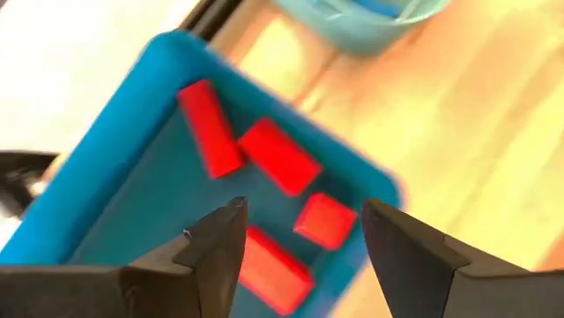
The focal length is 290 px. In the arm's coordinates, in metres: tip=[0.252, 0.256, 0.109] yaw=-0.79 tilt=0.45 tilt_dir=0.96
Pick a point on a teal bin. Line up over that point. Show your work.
Teal bin: at (132, 191)
Going straight down, the gripper lands at: (310, 201)
Gap right in the picture ~ -0.148 m
Gap up in the picture ~ 0.007 m
Picture right, in the arm's axes = (cos(yaw), sin(yaw)) = (cos(-0.79), sin(-0.79)) = (0.704, -0.710)
Picture up, in the arm's axes = (-sin(yaw), cos(yaw)) = (0.710, 0.704)
Move = gap right * picture right + gap up * picture up = -0.148 * (0.704, -0.710) + 0.007 * (0.710, 0.704) = (-0.099, 0.110) m
Goal = tip + move = (0.252, 0.256) + (-0.099, 0.110) = (0.153, 0.366) m
Distance to move = sqrt((-0.099)**2 + 0.110**2) = 0.148 m
Lined up already (within 0.02 m)? 0.148 >= 0.02, so no
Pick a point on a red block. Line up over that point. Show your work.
Red block: at (216, 142)
Going straight down, the gripper lands at: (310, 201)
Gap right in the picture ~ -0.072 m
Gap up in the picture ~ 0.044 m
Picture right, in the arm's axes = (cos(yaw), sin(yaw)) = (cos(-0.79), sin(-0.79)) = (0.704, -0.710)
Picture up, in the arm's axes = (-sin(yaw), cos(yaw)) = (0.710, 0.704)
Move = gap right * picture right + gap up * picture up = -0.072 * (0.704, -0.710) + 0.044 * (0.710, 0.704) = (-0.019, 0.082) m
Goal = tip + move = (0.252, 0.256) + (-0.019, 0.082) = (0.233, 0.338) m
Distance to move = sqrt((-0.019)**2 + 0.082**2) = 0.084 m
Lined up already (within 0.02 m)? 0.084 >= 0.02, so no
